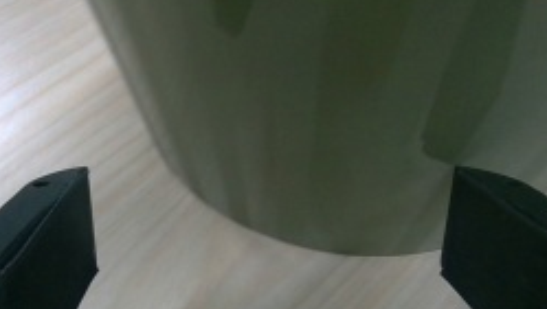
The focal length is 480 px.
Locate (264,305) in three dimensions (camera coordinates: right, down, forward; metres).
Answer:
(-0.003, 0.044, 0.137)

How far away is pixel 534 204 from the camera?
0.079m

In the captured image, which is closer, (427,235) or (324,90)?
(324,90)

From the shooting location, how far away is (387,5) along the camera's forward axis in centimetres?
8.0

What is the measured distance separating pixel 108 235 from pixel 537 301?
119mm

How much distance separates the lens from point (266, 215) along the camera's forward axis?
0.460 feet

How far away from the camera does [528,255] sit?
0.247 ft

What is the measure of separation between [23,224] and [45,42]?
0.163m

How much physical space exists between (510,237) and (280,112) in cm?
5.0

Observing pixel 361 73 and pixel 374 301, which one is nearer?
pixel 361 73

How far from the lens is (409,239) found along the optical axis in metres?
0.140

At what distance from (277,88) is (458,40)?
35 millimetres

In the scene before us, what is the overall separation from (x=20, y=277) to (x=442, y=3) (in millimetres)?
76

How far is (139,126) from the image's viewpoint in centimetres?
17.6

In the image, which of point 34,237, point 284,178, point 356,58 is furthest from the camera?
point 284,178

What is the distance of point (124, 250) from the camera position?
0.479ft

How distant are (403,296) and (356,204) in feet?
0.114

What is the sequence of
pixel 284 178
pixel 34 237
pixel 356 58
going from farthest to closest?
pixel 284 178 → pixel 356 58 → pixel 34 237

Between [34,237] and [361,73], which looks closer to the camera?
[34,237]

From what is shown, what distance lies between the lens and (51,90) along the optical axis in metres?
0.187

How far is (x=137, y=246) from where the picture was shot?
0.147 meters

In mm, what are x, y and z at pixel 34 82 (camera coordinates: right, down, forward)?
(-99, -30, 190)

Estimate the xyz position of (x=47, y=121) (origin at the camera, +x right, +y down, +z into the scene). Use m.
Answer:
(-0.087, -0.013, 0.177)
